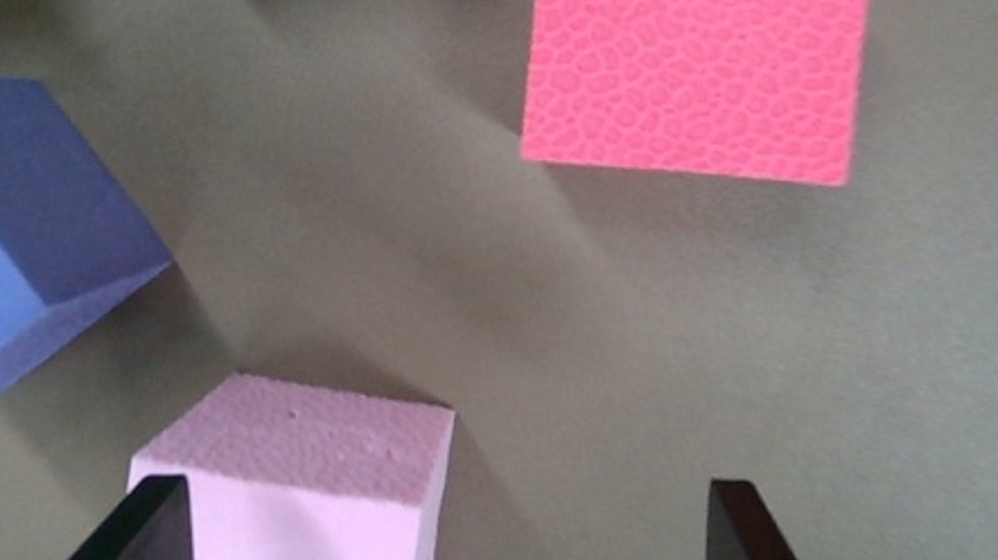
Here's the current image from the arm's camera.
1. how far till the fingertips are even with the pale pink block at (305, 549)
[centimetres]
around 0.7cm
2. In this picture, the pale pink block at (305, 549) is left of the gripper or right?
left
